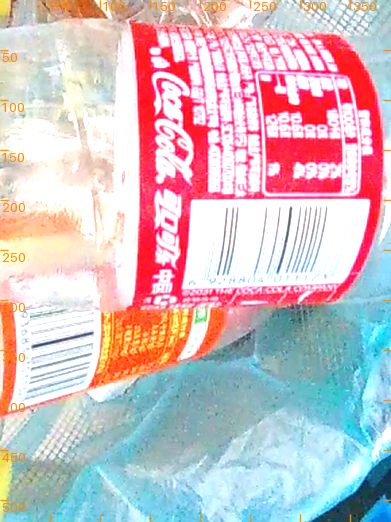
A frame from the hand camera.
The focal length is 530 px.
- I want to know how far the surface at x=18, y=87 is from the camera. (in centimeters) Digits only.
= 9
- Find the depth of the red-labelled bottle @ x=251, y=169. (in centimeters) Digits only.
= 9
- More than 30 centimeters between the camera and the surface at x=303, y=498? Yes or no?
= no
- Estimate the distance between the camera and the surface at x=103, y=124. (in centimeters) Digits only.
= 9
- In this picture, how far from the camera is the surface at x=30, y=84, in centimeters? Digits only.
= 9
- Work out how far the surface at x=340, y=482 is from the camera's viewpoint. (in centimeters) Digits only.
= 19
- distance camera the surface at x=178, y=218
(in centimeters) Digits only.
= 9
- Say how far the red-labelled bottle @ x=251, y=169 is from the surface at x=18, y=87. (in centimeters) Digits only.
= 4
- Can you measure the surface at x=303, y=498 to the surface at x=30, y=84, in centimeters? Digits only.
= 17
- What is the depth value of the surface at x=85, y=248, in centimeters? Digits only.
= 9
